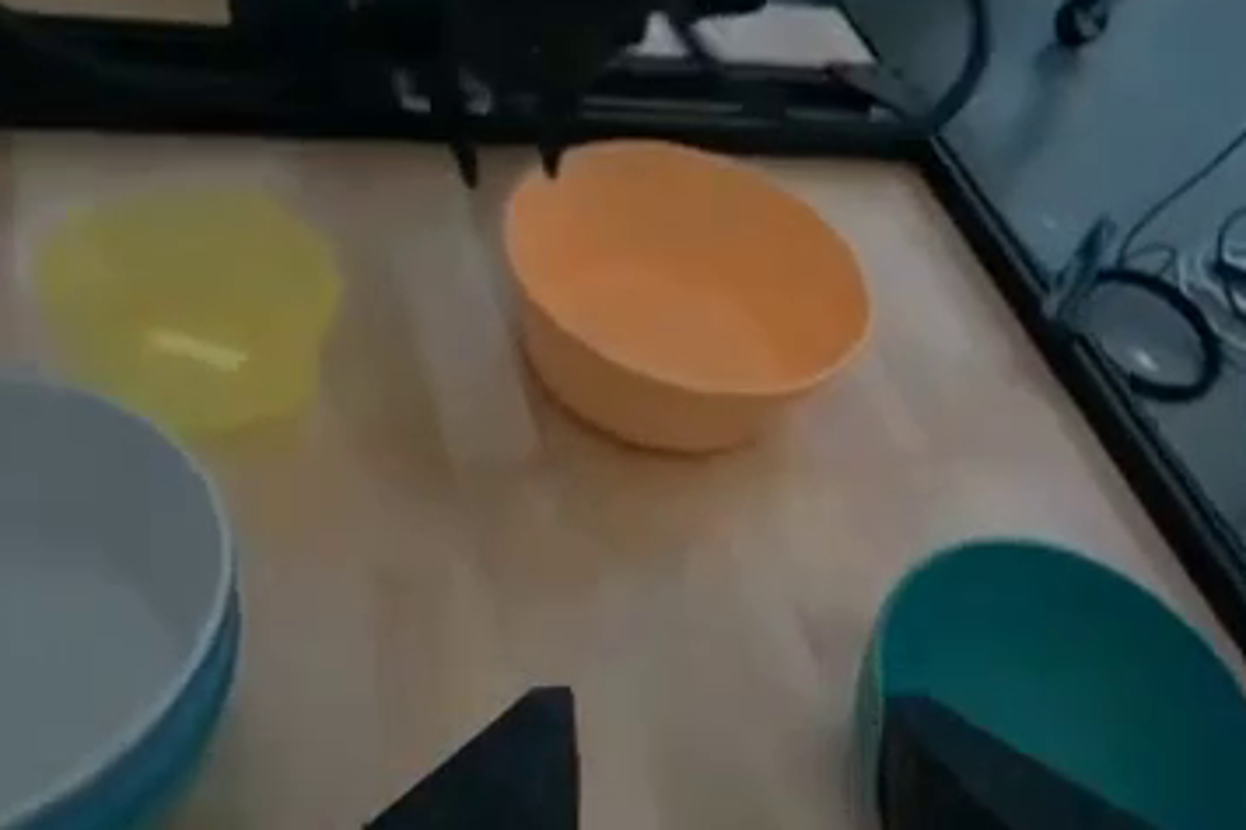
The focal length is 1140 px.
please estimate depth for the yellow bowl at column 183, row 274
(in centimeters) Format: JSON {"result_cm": 51.4}
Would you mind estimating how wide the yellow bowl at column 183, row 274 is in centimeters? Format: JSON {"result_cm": 12.1}
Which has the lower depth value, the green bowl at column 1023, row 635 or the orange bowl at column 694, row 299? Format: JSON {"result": "green bowl"}
